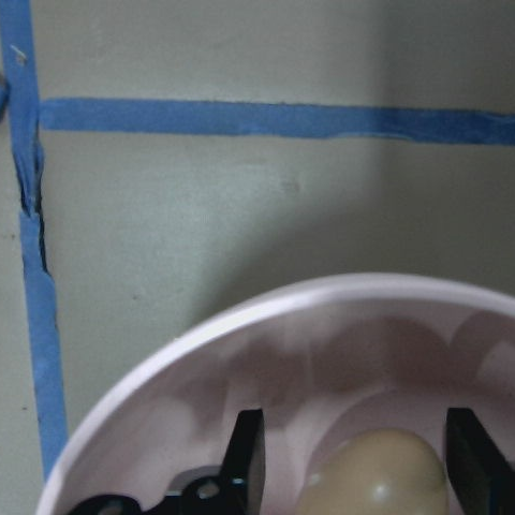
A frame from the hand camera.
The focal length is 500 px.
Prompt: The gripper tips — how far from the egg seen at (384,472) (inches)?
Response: Around 0.6 in to the egg seen at (384,472).

